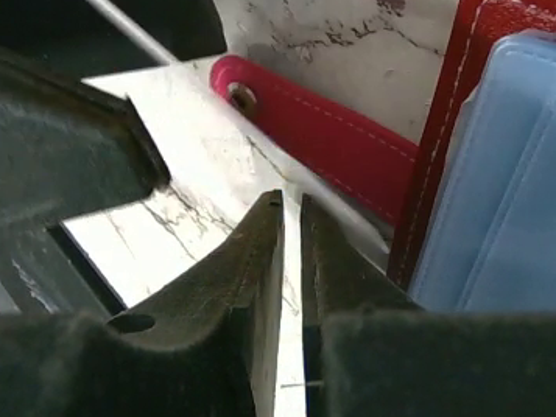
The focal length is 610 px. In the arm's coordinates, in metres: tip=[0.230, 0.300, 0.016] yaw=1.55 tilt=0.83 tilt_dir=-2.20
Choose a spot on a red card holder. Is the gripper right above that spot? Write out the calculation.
Red card holder: at (505, 2)
Where the gripper would land: (308, 198)
Offset right in the picture ≈ 0.050 m
Offset up in the picture ≈ 0.058 m
Picture right, in the arm's axes = (cos(yaw), sin(yaw)) = (cos(1.55), sin(1.55)) = (0.021, 1.000)
Picture up, in the arm's axes = (-sin(yaw), cos(yaw)) = (-1.000, 0.021)
Move = offset right × picture right + offset up × picture up = 0.050 × (0.021, 1.000) + 0.058 × (-1.000, 0.021) = (-0.057, 0.051) m
New position = tip + move = (0.230, 0.300) + (-0.057, 0.051) = (0.173, 0.351) m
Distance to move = √((-0.057)² + 0.051²) = 0.076 m
Lined up (within 0.02 m)? 0.076 ≥ 0.02, so no
